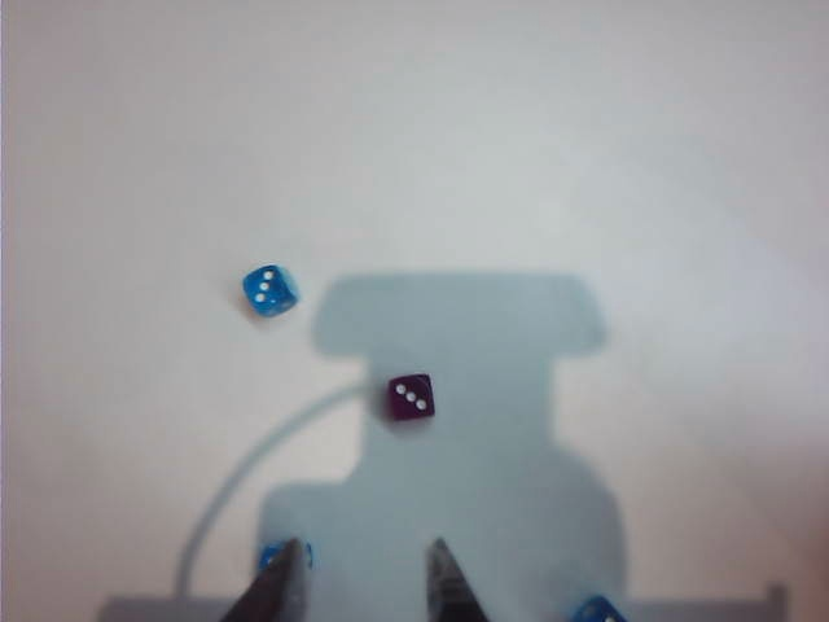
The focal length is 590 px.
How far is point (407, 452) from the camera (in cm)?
17.1
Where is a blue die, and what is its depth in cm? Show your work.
Pixel: (272, 292)
Edge pixels: (249, 301), (292, 279)
Span in the image = sqrt((292 - 249)^2 + (301 - 279)^2) = 48 px
Real span: about 1.4 cm
Depth = focal length * real span / span in the image = 590 * 1.4 / 48 = 17.2 cm
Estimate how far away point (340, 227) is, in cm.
18.5
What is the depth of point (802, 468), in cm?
16.7
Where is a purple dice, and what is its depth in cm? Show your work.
Pixel: (409, 391)
Edge pixels: (389, 400), (431, 394)
Span in the image = sqrt((431 - 389)^2 + (400 - 394)^2) = 42 px
Real span: about 1.2 cm
Depth = focal length * real span / span in the image = 590 * 1.2 / 42 = 16.9 cm
